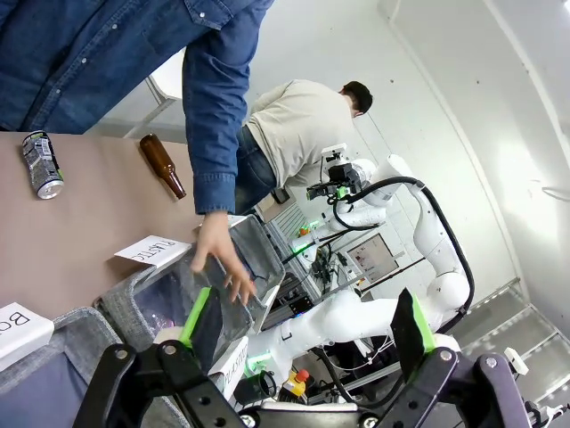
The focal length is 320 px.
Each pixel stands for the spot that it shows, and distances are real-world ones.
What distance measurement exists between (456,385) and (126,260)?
650mm

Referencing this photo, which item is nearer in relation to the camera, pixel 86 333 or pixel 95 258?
pixel 86 333

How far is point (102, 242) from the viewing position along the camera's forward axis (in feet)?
1.865

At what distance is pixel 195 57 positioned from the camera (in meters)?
0.568

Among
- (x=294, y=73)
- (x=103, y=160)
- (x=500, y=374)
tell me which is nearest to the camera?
(x=500, y=374)

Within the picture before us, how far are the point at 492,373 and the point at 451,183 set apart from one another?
12.832 feet

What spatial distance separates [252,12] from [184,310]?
63.7 cm

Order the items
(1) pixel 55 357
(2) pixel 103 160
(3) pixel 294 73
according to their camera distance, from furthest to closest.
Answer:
(3) pixel 294 73
(2) pixel 103 160
(1) pixel 55 357

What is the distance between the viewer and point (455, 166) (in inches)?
135.57

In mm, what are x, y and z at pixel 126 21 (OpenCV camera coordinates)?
(-274, -345, 403)

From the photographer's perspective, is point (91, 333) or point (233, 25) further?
point (233, 25)

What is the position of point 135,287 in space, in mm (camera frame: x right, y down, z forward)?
(-262, 95, 493)

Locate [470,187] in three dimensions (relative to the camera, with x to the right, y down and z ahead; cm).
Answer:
(216.1, -51.9, 344.7)

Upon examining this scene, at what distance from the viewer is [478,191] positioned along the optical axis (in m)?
3.436

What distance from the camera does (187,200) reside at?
0.997m

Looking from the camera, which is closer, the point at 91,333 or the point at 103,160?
the point at 91,333

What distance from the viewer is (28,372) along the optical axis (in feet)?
0.949

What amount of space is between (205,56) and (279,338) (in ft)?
2.370

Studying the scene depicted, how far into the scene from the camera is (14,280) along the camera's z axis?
0.344 meters

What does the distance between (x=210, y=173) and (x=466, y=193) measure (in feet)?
11.992

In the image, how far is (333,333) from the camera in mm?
809

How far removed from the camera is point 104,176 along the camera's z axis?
68.7cm

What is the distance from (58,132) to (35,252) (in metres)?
0.344
